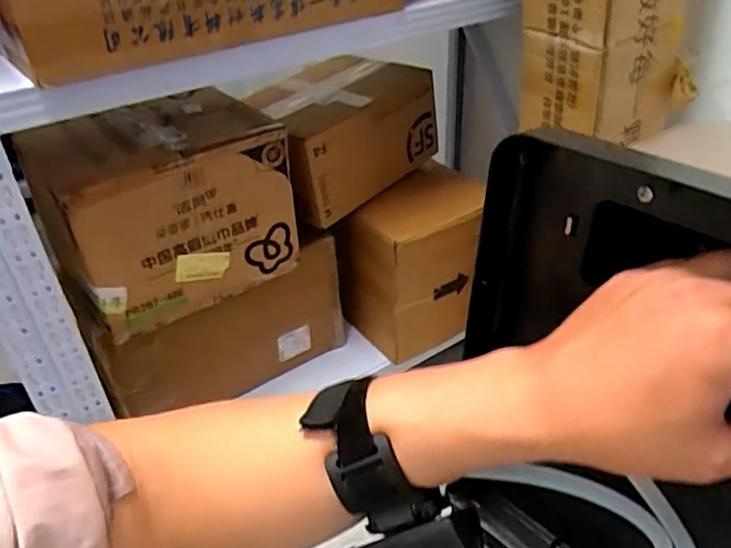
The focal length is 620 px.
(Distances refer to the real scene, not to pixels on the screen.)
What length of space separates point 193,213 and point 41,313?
283mm

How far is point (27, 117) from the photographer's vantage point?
2.658 ft

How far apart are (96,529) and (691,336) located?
27.6 centimetres

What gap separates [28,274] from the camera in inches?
36.07

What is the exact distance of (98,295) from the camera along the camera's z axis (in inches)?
40.79

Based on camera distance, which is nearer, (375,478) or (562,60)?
(375,478)

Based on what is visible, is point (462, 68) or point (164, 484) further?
point (462, 68)

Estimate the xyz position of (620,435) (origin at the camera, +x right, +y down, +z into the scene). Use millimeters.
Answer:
(109, 69, 259)

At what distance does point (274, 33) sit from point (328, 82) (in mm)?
483

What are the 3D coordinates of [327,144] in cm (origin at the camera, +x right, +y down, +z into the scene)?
(-7.4, -25.4, 121.8)

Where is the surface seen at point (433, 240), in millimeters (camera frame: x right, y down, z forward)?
(146, -72, 1310)

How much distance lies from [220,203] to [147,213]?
12.7 cm

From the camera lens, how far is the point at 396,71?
1410 mm

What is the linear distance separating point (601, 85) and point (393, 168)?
1.512ft

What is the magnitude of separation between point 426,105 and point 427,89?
0.278ft

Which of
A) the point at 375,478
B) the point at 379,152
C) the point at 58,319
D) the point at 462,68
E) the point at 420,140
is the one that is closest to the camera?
the point at 375,478

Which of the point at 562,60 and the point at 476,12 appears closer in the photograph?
the point at 562,60

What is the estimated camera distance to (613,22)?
0.952m

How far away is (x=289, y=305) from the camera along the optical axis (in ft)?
4.358

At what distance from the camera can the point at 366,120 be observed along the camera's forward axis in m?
1.235

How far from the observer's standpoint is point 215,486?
30.9 cm

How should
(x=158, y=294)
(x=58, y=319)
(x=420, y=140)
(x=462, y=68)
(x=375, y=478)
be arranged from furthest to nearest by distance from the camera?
(x=462, y=68) > (x=420, y=140) > (x=158, y=294) > (x=58, y=319) > (x=375, y=478)

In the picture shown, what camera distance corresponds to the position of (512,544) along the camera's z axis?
1.409ft
